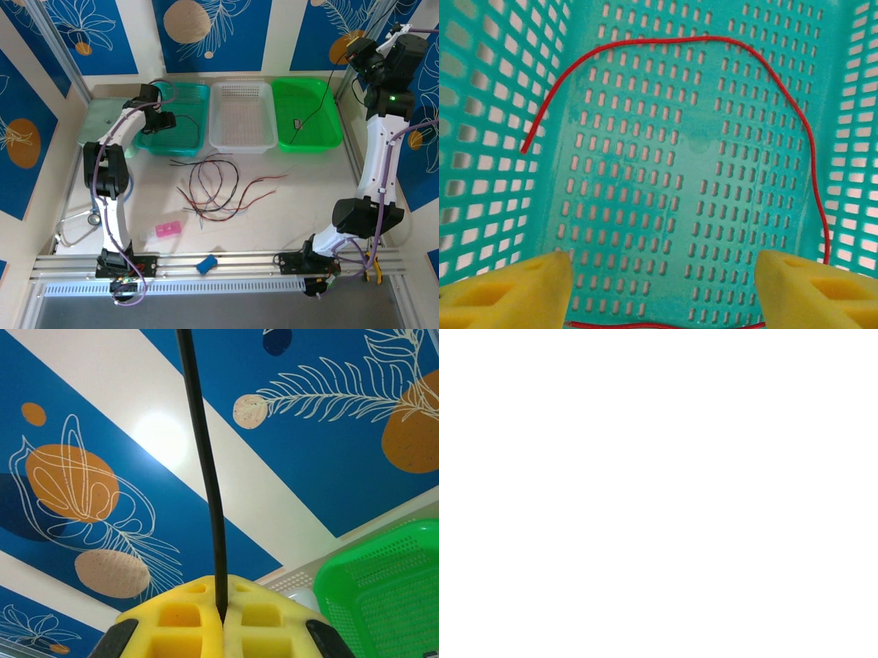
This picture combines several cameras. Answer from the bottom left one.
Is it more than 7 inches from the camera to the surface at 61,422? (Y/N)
Y.
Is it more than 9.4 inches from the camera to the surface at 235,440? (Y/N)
Y.
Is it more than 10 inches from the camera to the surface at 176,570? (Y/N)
Y.
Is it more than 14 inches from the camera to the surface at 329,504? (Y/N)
Y.
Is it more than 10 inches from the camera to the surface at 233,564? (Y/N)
Y.
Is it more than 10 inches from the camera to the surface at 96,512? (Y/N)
Y.
